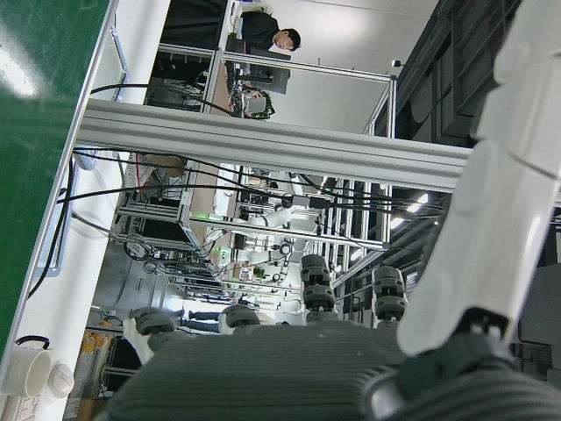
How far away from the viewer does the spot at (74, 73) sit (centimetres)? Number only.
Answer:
40.2
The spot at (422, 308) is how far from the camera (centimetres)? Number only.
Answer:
10.4
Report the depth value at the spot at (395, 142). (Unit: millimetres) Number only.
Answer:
558
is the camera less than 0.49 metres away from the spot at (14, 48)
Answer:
Yep
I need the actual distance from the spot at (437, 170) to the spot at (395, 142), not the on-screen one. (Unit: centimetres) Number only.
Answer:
6.9
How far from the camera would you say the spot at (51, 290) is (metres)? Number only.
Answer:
0.928
